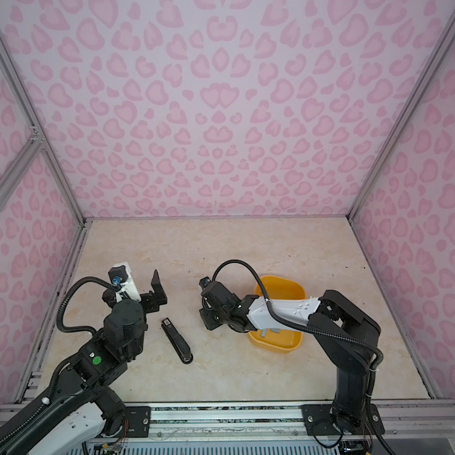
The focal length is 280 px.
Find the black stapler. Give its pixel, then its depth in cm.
(181, 345), 85.8 cm
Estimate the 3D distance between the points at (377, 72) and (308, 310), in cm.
76.7
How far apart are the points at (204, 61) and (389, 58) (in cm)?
52.3
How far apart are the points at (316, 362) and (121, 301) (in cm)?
63.6
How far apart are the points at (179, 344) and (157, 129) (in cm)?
70.9
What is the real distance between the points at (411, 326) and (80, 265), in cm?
119.2
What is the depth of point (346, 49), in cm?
79.7
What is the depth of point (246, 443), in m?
0.72
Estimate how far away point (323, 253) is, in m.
1.11
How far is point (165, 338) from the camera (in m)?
0.89
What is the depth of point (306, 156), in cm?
105.0
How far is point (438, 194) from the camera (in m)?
0.83
